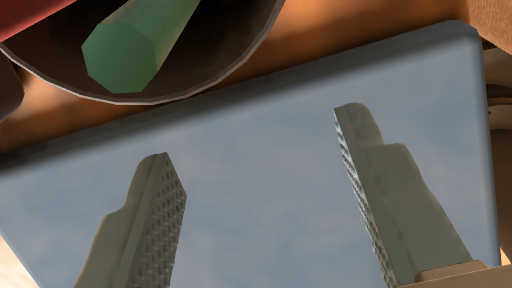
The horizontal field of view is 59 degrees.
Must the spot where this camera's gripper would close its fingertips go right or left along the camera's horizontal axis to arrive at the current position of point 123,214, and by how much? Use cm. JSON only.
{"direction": "left", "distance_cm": 3.6}

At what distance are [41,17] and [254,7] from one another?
7.9cm

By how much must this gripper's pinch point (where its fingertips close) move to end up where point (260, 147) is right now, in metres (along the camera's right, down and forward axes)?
(0.002, -0.002, 0.095)

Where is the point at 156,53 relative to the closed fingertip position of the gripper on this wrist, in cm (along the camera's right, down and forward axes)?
(-1.6, -1.8, -8.3)

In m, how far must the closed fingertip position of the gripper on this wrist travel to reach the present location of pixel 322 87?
0.092

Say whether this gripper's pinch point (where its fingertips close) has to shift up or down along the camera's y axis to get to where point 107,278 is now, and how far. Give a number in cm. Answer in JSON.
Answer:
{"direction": "down", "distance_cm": 2.7}

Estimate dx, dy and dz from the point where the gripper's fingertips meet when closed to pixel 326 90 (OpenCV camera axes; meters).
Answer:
(0.036, -0.031, 0.079)

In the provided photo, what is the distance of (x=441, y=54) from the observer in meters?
0.224

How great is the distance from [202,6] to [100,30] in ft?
0.581

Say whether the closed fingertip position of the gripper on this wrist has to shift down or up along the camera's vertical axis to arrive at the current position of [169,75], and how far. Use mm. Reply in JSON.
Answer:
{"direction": "up", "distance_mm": 25}

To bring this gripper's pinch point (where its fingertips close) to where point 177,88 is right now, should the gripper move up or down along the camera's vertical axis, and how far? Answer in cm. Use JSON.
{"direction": "up", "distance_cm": 1.9}

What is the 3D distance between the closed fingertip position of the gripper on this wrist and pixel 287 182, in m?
0.109

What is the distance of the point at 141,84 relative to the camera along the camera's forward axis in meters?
0.073

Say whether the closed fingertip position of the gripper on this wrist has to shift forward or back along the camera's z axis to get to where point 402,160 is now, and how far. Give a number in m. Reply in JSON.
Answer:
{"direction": "back", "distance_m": 0.044}

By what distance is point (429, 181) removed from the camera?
0.259m

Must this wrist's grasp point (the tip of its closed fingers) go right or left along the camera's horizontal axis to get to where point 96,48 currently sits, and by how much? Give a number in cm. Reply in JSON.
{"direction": "left", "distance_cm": 2.5}

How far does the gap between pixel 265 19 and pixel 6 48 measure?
70 millimetres

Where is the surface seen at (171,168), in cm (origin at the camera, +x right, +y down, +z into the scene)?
(-2.8, 0.8, 15.3)

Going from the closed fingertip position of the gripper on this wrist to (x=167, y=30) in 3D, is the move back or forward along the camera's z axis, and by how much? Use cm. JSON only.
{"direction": "back", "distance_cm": 7.4}

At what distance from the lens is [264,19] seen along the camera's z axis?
12.5cm
